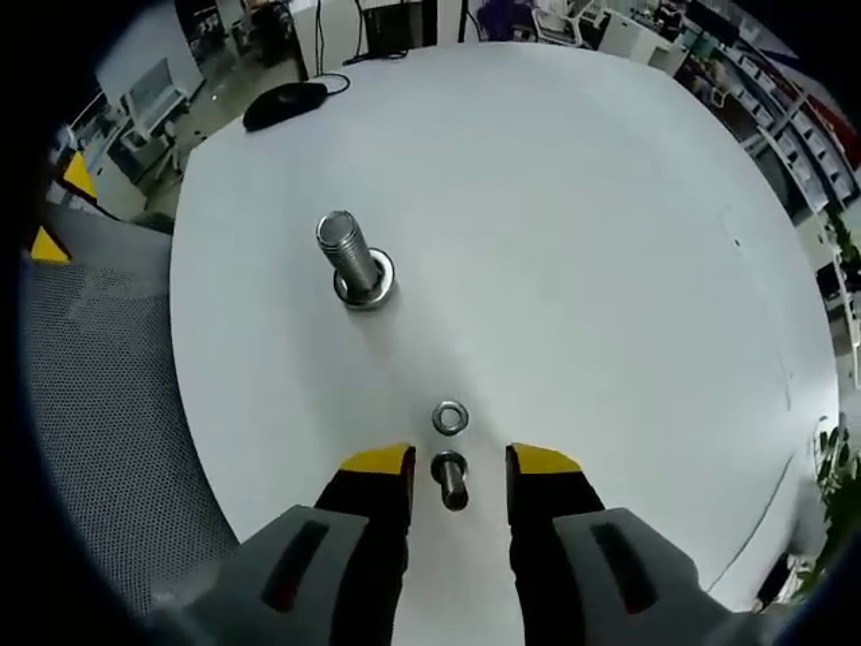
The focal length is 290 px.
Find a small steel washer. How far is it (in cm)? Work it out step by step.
Position in the image: (450, 429)
Opposite edges: (432, 417), (468, 417)
Apparent span = 468 − 432 = 36 px
Actual span ≈ 2.0 cm
Distance = focal length × actual span / apparent span = 290 × 2.0 / 36 = 16.1 cm
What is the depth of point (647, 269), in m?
0.184
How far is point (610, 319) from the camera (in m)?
0.171
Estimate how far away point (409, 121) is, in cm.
21.9
